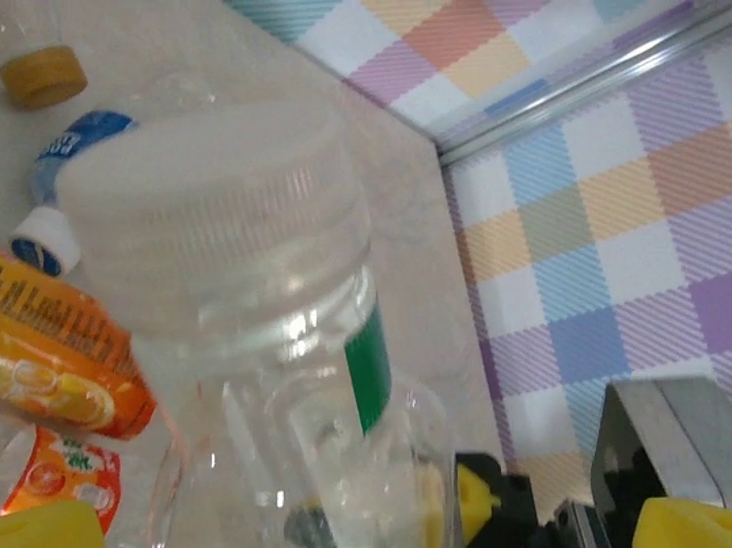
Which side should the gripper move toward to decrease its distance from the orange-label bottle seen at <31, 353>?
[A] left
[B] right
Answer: A
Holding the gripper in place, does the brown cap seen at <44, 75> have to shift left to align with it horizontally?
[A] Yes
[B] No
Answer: B
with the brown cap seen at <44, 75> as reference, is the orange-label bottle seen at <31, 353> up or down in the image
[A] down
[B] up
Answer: A
